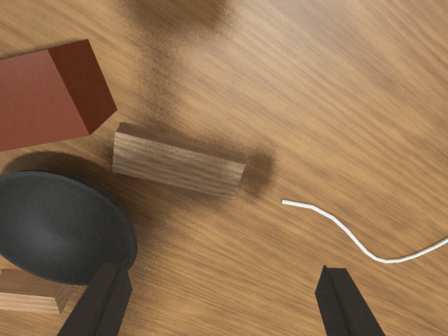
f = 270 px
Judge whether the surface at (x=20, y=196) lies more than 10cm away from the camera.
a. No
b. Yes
b.
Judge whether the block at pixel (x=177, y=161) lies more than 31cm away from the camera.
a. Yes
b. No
b.
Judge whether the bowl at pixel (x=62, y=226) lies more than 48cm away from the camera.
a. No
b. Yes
a.
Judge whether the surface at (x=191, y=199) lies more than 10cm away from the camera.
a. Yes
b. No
a.
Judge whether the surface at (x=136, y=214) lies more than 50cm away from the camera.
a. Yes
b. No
b.
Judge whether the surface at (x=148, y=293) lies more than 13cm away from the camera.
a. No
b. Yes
b.
